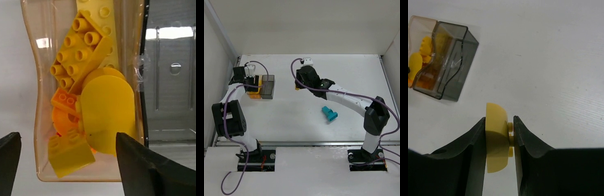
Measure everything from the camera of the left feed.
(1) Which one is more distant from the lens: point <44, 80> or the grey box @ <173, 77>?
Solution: grey box @ <173, 77>
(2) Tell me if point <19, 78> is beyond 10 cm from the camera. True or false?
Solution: true
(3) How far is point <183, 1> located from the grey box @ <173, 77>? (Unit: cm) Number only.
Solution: 6.6
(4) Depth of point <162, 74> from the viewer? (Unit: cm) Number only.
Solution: 21.4
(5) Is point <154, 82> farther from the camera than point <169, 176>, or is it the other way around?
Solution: point <154, 82>
